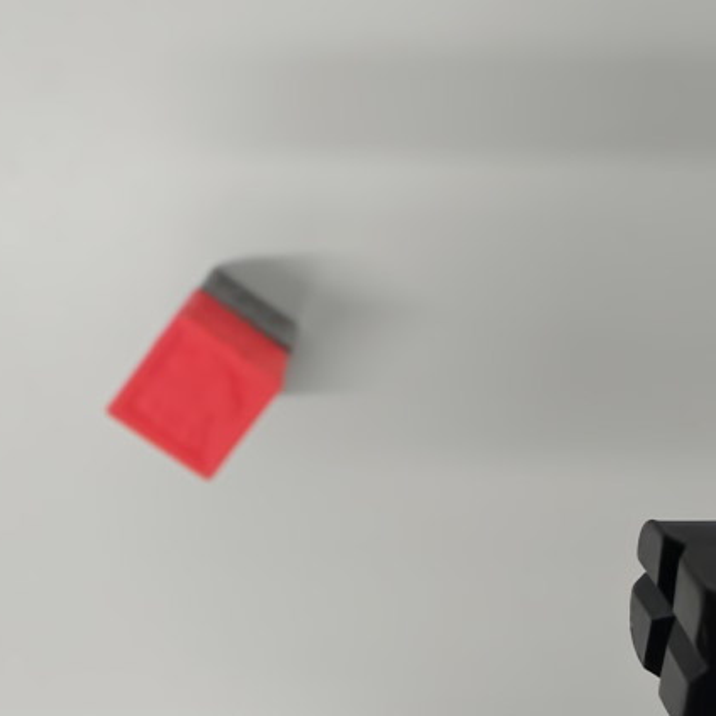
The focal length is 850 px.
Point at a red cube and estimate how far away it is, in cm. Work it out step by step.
Pixel: (198, 386)
Edge pixels: (162, 334), (261, 411)
Size in pixels = sqrt((261 - 162)**2 + (411 - 334)**2) = 125 px
Actual size ~ 5.2 cm
Distance = focal length * actual size / size in pixels = 850 * 5.2 / 125 = 35.4 cm
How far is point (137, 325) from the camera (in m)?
0.463
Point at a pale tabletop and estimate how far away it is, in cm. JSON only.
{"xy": [520, 158], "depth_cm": 44.2}
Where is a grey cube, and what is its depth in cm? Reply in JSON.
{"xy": [261, 307], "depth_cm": 44.8}
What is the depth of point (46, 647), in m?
0.504
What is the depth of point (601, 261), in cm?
45.3
